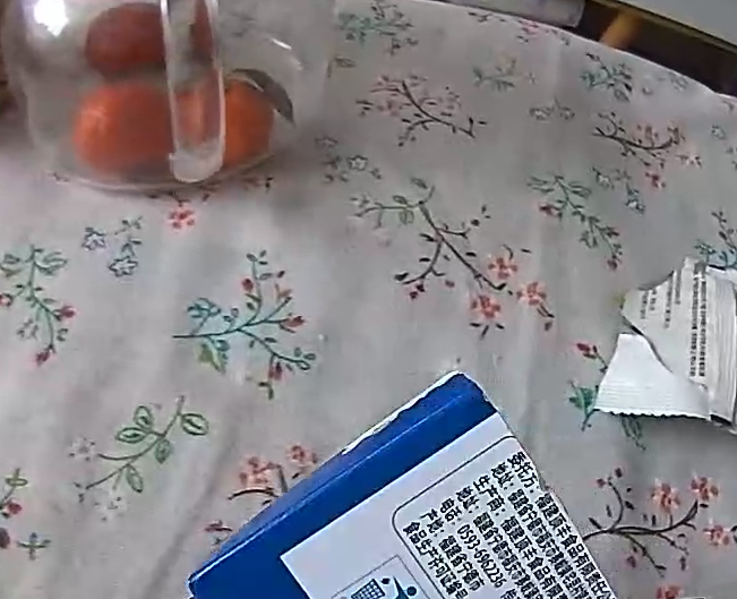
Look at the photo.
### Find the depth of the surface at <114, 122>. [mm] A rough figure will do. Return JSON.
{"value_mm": 239}

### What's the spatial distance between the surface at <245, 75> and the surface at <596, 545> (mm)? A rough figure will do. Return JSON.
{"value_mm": 213}

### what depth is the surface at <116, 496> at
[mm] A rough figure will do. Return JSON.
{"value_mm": 192}

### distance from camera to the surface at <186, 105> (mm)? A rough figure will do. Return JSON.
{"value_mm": 192}

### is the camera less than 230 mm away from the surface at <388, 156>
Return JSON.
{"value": false}

